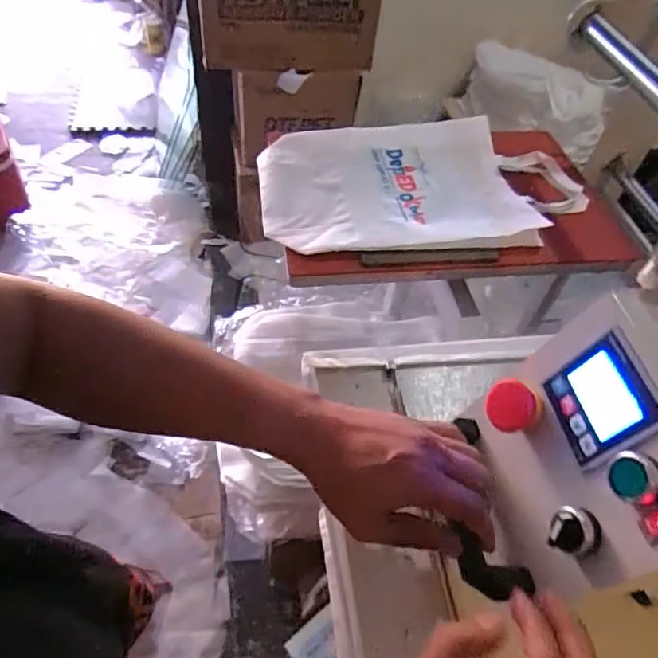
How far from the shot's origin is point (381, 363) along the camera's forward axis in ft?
1.86

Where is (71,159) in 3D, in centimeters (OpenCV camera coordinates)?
(-121.2, -79.7, 250.5)

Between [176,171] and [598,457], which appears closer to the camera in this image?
[598,457]

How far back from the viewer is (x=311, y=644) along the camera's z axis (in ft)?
2.80

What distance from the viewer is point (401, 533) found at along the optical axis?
1.198 feet

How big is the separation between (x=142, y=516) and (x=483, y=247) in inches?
48.17

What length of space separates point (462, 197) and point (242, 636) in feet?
3.71

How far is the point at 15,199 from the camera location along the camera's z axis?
2009 millimetres

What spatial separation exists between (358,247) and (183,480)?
39.93 inches

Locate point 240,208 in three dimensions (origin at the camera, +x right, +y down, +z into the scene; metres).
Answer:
(-0.338, -0.464, 2.045)

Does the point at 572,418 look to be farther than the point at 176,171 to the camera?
No

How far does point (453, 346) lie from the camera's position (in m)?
0.59

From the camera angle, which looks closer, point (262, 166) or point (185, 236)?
point (262, 166)

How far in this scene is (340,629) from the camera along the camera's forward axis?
0.51 metres

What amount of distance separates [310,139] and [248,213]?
3.283 feet

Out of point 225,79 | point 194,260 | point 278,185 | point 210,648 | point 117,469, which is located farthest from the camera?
point 194,260

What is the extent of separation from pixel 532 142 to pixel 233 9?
1005 mm

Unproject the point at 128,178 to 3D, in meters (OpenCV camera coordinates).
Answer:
(-0.913, -0.685, 2.425)

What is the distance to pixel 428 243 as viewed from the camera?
0.88 meters

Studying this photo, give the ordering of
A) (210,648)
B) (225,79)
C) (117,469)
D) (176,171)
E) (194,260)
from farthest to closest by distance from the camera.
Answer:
(176,171) > (194,260) > (225,79) > (117,469) > (210,648)

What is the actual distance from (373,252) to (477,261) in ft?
0.58

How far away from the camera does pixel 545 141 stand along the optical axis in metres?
1.20

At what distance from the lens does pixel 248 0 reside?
1.59 meters
